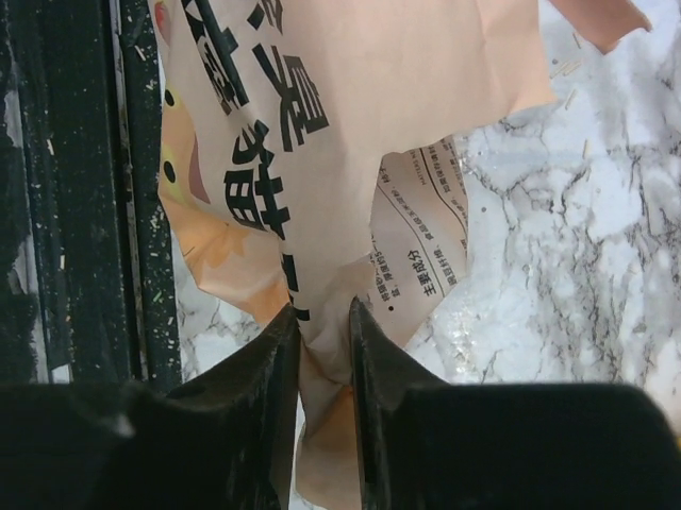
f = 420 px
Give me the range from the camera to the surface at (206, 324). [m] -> 0.265 metres
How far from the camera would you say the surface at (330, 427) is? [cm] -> 13.1 centimetres
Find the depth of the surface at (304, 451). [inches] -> 5.1 inches
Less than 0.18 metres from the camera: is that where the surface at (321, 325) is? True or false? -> true
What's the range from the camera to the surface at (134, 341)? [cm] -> 27.9 centimetres
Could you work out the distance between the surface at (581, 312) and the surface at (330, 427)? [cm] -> 17.4 centimetres
